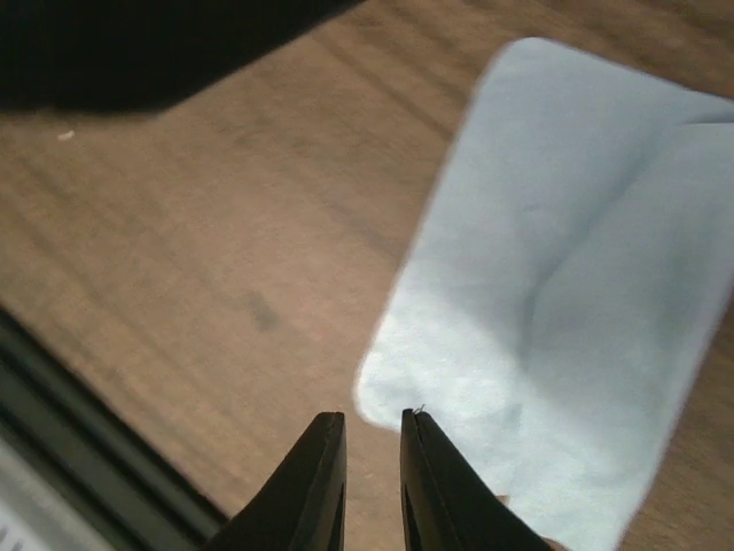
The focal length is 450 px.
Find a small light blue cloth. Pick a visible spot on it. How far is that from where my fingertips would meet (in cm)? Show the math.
Where the fingertips would meet: at (372, 437), depth ≈ 9.5 cm
Small light blue cloth: at (559, 299), depth ≈ 13.7 cm
Forward = object depth − fingertip depth = 13.7 − 9.5 = 4.2 cm
Right of the fingertips ≈ 5.8 cm
Down from the fingertips ≈ -2.7 cm
Straight-line distance = √(forward² + right² + down²) = √(4.2² + 5.8² + (-2.7)²) = 7.7 cm
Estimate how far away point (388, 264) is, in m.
0.15
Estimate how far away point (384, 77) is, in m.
0.14
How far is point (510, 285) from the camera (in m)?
0.14
